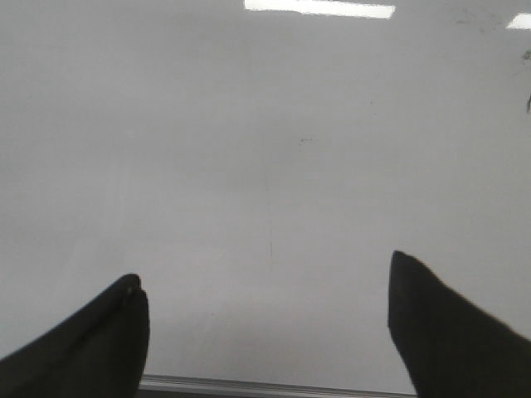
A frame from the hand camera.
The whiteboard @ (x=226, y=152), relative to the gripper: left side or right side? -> Left.
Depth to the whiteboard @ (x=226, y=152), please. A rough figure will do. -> About 311 mm.
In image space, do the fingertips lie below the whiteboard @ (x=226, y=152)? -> Yes.
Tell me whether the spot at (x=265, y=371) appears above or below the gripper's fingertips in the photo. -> Below.
